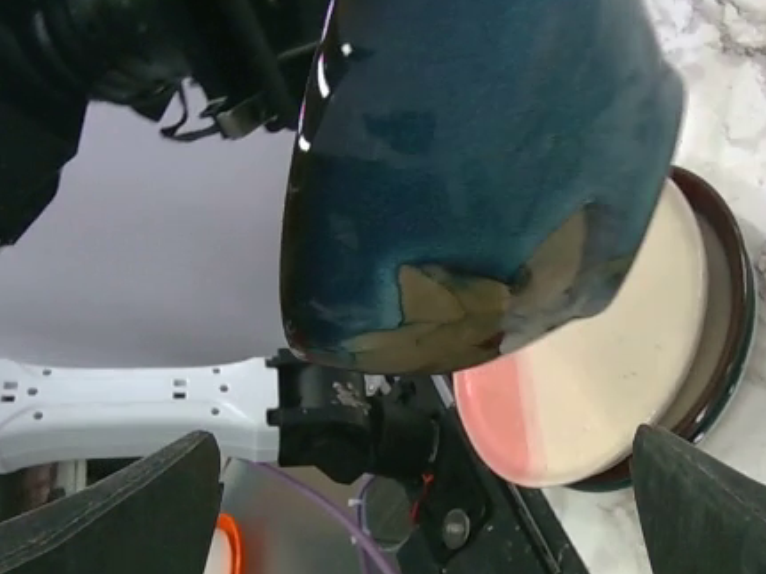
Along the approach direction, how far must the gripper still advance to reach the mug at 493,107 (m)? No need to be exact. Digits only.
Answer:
0.03
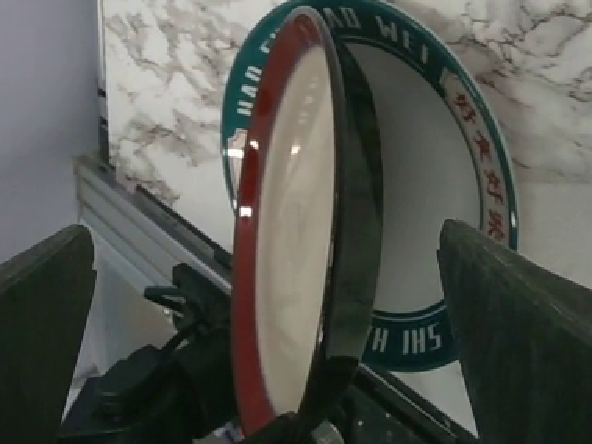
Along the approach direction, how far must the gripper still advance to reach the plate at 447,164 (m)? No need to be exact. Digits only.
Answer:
0.09
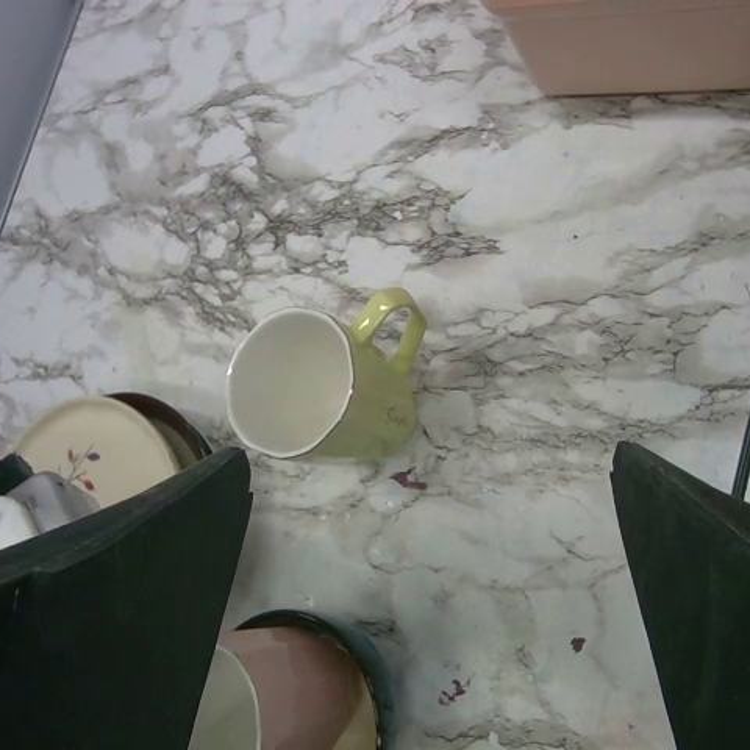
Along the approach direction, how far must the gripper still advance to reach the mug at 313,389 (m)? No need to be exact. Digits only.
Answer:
0.15
